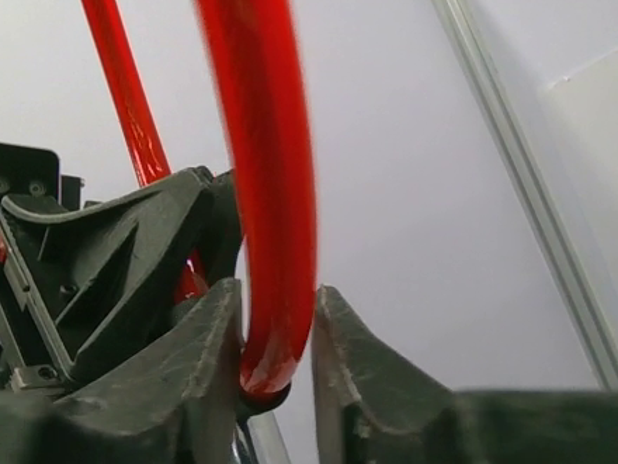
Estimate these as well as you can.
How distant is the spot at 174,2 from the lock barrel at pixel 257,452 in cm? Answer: Approx. 67.8 centimeters
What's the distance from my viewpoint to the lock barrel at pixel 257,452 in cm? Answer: Approx. 17.7 centimeters
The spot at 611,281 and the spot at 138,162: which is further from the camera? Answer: The spot at 611,281
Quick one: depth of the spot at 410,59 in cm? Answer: Approx. 84.4 centimeters
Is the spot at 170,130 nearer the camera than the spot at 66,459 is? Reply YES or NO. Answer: NO
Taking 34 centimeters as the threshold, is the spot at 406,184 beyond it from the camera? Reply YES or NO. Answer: YES
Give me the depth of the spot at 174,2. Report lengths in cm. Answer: Approx. 74.0 centimeters
